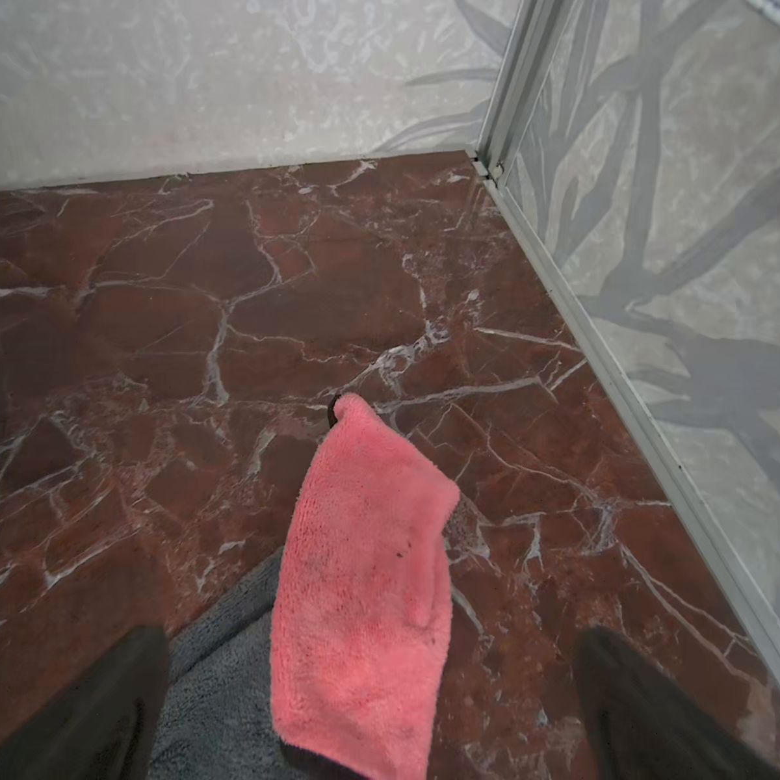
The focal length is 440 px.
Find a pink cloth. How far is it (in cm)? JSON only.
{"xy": [362, 610], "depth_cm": 20.2}
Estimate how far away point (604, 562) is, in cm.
26.9
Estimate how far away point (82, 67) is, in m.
0.348
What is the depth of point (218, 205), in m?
0.384
